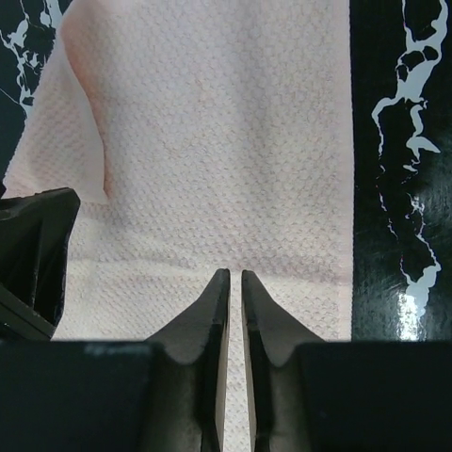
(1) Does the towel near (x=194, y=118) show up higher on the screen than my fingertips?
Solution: Yes.
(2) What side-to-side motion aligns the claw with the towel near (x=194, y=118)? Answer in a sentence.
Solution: The left-right offset of the towel with respect to the end effector is 2.1 centimeters left.
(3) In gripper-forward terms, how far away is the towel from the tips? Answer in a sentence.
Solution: Depth-wise, along the approach, the towel lies in front of the fingers by 8.9 centimeters.
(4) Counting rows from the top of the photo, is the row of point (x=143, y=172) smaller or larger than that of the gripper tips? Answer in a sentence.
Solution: The row number is smaller for point (x=143, y=172).
